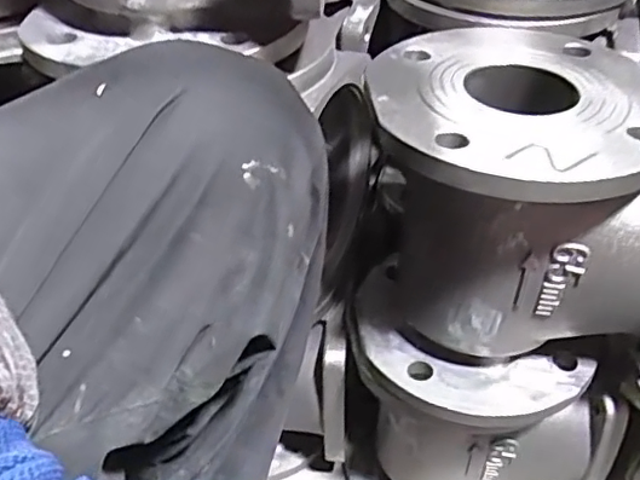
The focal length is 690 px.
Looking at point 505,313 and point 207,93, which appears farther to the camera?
point 505,313

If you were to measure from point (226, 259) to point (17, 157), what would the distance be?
0.300ft

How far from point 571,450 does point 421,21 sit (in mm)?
344

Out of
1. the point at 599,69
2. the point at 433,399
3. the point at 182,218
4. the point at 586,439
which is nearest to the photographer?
the point at 182,218

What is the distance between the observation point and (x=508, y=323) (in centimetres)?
42.1

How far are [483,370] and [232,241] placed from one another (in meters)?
0.250

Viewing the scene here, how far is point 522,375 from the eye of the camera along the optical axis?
0.458m

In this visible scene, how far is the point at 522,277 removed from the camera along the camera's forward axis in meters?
0.399

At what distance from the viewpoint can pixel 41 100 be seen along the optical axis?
287 millimetres

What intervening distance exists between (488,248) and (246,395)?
160mm

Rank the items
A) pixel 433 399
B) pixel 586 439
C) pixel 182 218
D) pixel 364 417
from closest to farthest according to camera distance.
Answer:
pixel 182 218, pixel 433 399, pixel 586 439, pixel 364 417

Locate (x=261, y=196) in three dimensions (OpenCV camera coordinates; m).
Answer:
(-0.024, -0.018, 0.281)

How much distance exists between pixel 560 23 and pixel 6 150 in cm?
35.8

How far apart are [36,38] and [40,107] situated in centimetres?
15.1

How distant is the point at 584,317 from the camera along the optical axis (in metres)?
0.412

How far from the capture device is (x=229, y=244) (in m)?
0.279

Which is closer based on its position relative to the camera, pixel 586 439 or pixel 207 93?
pixel 207 93

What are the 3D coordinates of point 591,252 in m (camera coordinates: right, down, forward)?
(0.151, 0.007, 0.378)

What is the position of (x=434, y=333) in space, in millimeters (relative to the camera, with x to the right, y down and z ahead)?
(77, 63, 457)

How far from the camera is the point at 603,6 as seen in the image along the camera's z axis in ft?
1.535

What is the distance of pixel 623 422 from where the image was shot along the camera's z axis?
486 mm

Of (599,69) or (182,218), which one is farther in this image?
(599,69)

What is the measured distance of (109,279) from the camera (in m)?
0.268
